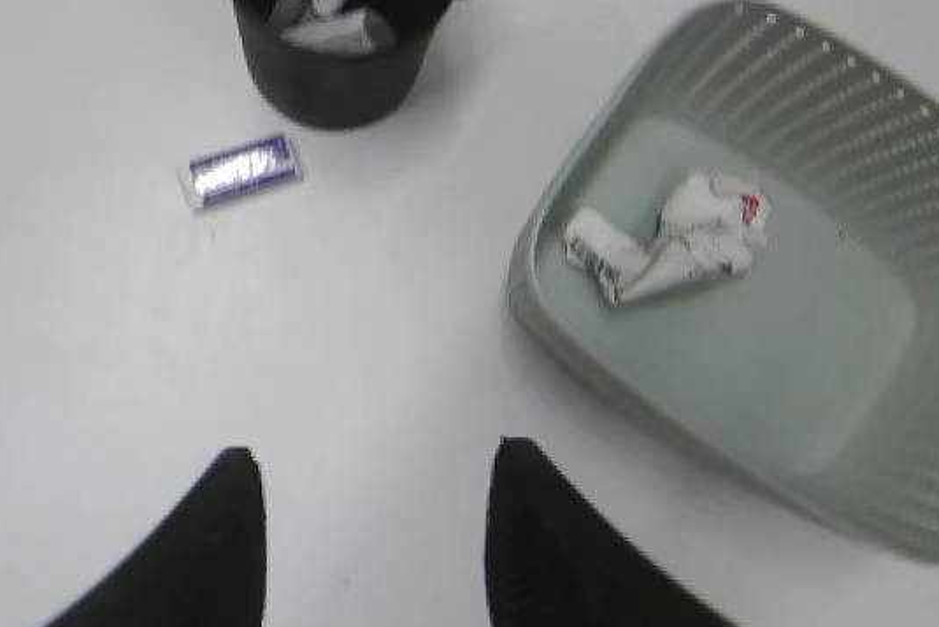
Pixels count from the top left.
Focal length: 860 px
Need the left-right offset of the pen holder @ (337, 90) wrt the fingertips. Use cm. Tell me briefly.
1.2cm to the left or so.
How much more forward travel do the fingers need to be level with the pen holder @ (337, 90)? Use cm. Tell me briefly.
Approx. 23.8cm.
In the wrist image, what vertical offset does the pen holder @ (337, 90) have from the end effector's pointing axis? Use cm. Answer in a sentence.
Move 2.1cm up.
